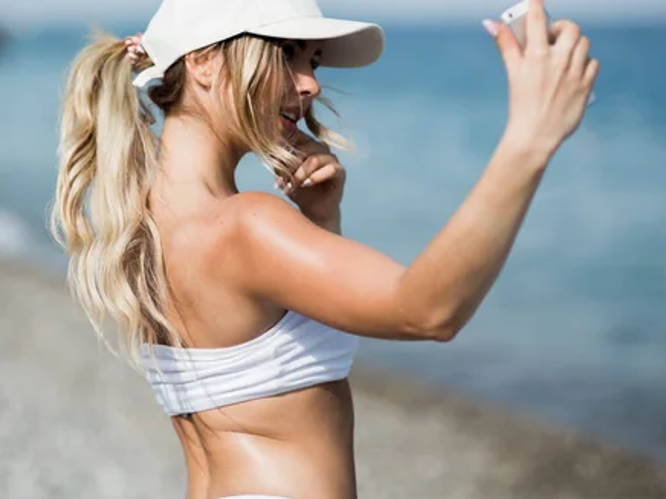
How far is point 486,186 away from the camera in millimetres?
1809

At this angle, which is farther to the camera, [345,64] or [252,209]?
[345,64]

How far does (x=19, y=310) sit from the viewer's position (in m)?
11.5

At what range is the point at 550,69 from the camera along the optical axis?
1.81m

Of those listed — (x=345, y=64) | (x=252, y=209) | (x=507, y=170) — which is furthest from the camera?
(x=345, y=64)

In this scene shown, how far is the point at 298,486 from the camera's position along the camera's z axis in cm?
248

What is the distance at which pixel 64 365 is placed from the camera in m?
9.65

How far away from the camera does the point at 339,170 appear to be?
2759 millimetres

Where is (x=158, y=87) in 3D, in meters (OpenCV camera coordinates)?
(-0.37, -0.34, 2.60)

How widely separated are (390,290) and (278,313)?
1.58 ft

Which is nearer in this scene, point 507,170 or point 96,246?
point 507,170

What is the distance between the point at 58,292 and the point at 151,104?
1019 centimetres

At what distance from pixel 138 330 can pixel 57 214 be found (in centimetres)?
36

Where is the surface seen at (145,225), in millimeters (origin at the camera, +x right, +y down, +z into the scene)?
(-377, -49, 2479)

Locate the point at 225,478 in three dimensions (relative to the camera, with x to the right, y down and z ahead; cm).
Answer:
(-22, 47, 253)

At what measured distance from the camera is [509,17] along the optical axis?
1.83 meters

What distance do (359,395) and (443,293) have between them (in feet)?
24.8

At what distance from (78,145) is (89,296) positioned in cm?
32

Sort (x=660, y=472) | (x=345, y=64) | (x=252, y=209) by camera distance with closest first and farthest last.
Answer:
(x=252, y=209) → (x=345, y=64) → (x=660, y=472)

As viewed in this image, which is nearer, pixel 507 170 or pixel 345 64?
pixel 507 170

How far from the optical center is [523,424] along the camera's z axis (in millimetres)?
8761

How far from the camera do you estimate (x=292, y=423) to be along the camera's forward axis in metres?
2.49

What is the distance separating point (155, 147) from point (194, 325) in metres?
0.39
